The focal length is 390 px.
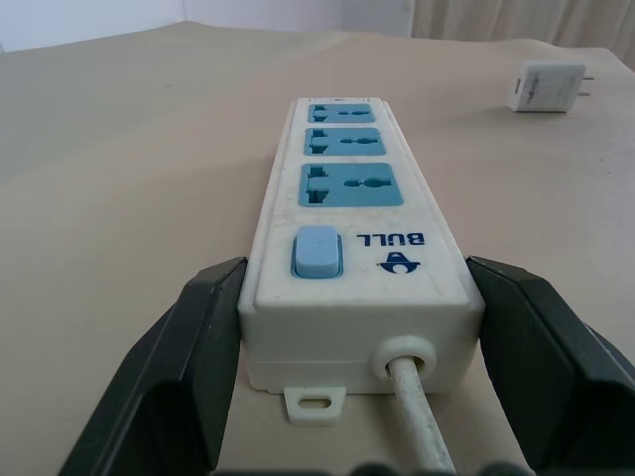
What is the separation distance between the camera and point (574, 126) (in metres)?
0.274

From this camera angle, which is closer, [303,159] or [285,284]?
[285,284]

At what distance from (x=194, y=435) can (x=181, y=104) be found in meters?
0.300

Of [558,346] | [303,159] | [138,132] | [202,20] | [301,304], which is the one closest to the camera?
[558,346]

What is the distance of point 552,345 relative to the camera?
65 millimetres

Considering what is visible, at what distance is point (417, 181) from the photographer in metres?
0.137

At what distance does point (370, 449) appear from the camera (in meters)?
0.093

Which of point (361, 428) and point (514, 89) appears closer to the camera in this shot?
point (361, 428)

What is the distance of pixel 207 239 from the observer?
0.533 feet

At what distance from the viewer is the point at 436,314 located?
8.8cm

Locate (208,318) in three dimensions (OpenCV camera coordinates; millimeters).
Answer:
(-20, 15, 72)

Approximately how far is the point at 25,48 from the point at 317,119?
0.570 m

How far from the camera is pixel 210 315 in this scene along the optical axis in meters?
0.073

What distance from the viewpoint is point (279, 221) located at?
11.7 cm

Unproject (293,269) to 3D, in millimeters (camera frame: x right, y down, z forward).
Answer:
(-6, 7, 97)

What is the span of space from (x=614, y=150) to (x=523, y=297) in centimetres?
23.2

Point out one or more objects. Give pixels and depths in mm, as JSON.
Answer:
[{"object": "white charger", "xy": [546, 86], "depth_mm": 301}]

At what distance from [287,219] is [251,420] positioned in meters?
0.056
